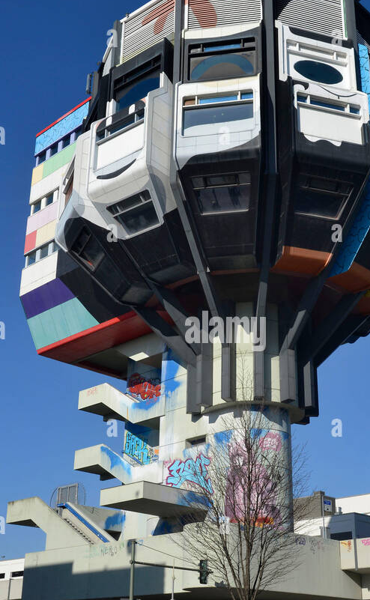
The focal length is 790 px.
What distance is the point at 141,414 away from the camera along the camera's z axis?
52198mm

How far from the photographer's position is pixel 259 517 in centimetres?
1830

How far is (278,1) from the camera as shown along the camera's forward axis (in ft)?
152

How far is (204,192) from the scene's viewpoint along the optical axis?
42.5 meters

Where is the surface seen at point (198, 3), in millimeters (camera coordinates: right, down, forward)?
(841, -16992, 47016)

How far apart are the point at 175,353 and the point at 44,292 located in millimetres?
13867

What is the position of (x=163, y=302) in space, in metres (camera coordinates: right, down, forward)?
(-1.25, 0.20, 47.02)

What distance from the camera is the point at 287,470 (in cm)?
4261

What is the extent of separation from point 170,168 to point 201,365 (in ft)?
37.0

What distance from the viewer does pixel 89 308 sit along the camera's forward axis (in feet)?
178

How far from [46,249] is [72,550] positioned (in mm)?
22855

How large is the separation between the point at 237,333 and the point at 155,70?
1599 cm

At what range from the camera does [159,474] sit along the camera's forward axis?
161 ft

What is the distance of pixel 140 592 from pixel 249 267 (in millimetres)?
19238

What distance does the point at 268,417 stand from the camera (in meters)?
44.9

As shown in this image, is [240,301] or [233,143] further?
[240,301]

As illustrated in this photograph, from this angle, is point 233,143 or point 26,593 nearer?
point 233,143

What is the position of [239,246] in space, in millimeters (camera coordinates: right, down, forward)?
(2967, -2918, 43272)

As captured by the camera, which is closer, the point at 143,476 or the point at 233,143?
the point at 233,143

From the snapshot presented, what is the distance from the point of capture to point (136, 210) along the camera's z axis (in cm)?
4455

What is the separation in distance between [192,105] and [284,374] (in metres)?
15.6
